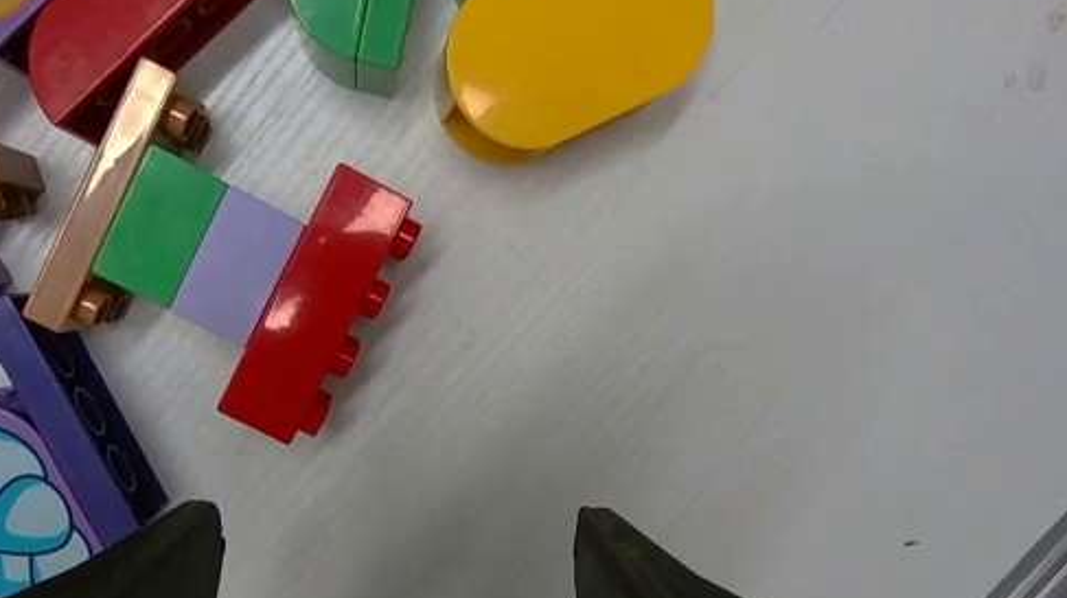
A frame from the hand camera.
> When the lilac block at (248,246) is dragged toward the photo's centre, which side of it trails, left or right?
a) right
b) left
b)
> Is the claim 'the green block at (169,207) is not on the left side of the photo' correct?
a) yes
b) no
b)
